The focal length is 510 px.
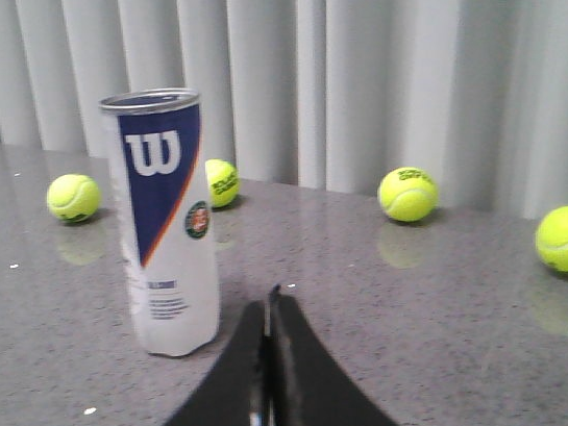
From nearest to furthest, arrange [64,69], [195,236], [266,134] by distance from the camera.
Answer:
[195,236], [266,134], [64,69]

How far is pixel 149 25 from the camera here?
2.604ft

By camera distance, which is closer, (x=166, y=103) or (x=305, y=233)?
(x=166, y=103)

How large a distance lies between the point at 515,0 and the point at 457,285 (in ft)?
1.07

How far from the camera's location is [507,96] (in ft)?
2.04

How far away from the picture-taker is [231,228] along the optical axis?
0.65m

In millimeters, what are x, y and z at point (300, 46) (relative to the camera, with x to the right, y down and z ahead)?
(23, -226, 692)

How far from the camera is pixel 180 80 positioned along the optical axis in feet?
2.73

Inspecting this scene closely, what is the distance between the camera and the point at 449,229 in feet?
2.03

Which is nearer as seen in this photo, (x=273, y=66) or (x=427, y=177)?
(x=427, y=177)

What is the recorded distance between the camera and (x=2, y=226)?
2.280ft

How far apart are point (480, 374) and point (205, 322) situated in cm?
21.1

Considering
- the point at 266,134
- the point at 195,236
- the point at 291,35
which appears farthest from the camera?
the point at 266,134

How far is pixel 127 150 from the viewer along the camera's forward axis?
34.2 cm

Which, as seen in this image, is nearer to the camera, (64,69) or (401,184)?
(401,184)

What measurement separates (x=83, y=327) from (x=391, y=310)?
27.8 centimetres

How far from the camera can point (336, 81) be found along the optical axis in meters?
0.68

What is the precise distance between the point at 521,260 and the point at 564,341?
0.13m

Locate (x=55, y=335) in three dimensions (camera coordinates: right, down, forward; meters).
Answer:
(-0.203, 0.109, 0.455)

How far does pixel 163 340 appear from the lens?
0.41m

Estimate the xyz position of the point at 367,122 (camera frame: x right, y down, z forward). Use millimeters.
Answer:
(112, -123, 696)

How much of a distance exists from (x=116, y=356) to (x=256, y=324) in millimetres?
363

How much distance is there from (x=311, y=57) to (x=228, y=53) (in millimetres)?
144
